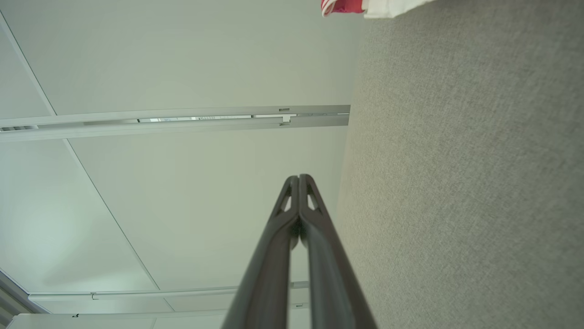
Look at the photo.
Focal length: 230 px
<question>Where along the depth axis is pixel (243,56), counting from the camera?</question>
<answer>647 mm.</answer>
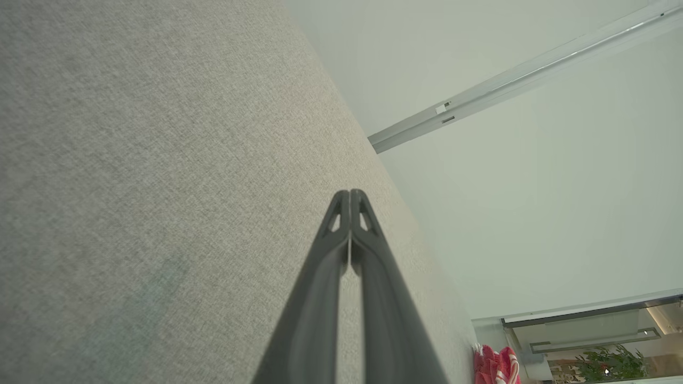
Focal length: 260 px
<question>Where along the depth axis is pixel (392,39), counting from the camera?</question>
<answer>638 mm.</answer>
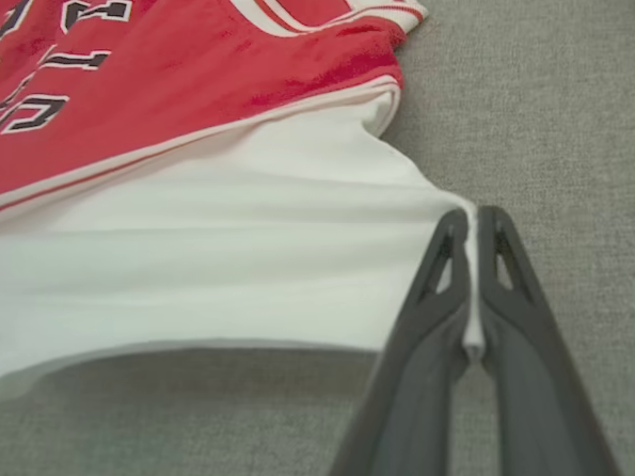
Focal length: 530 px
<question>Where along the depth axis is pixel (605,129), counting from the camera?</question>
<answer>155 mm.</answer>
